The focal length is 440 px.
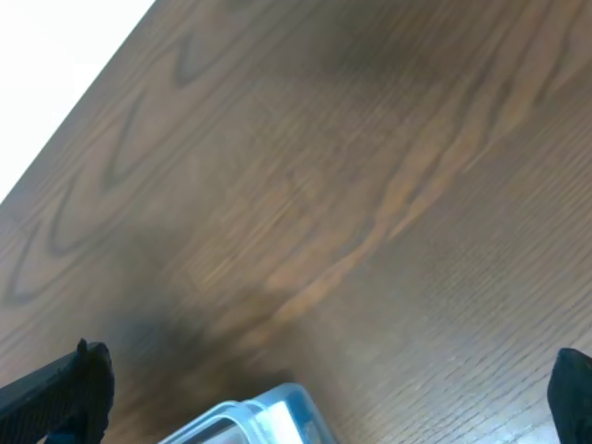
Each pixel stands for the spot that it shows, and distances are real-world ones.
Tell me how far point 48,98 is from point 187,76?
15.6cm

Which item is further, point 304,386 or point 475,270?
point 304,386

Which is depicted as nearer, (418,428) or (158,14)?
(418,428)

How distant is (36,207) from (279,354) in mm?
344

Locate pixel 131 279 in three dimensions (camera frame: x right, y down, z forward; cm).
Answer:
(-16.4, 5.8, 45.6)

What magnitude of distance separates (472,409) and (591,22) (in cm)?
28.2

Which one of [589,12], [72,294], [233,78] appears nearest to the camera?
[589,12]

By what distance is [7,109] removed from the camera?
1.511ft

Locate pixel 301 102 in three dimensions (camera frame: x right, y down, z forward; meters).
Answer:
(0.006, -0.103, 0.382)

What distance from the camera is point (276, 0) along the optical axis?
400 mm

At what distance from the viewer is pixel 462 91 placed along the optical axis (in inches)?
12.63

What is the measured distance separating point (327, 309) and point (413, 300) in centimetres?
7.1

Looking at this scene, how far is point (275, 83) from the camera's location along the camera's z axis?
1.294ft

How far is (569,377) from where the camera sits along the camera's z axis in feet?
0.28

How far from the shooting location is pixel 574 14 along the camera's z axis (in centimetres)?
28.9

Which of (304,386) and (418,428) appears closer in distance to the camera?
(418,428)

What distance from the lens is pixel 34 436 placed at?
0.08 m

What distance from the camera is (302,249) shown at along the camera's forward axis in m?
0.37

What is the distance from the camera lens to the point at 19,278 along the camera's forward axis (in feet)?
1.74

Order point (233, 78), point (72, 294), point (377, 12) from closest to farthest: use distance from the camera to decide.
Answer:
point (377, 12), point (233, 78), point (72, 294)

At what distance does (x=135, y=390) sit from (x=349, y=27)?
392 millimetres

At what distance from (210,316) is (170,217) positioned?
104 millimetres

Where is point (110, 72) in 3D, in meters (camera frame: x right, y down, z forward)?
(-0.196, -0.159, 0.485)
